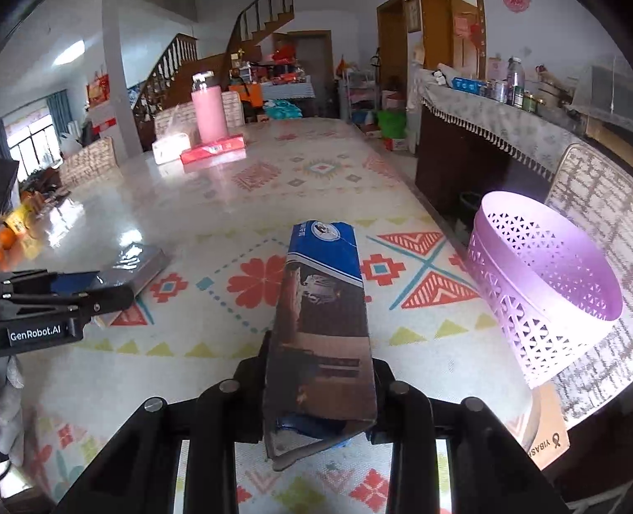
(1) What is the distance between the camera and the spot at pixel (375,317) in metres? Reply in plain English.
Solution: It's 0.152 meters away.
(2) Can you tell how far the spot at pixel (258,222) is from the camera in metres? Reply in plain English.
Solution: Estimated at 0.245 meters.
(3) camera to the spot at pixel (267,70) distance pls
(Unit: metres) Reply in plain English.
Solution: About 2.566 meters.
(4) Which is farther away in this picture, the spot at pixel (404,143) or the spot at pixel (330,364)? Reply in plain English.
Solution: The spot at pixel (404,143) is further away.
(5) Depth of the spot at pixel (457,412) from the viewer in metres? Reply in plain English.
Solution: The spot at pixel (457,412) sits about 0.064 meters away.
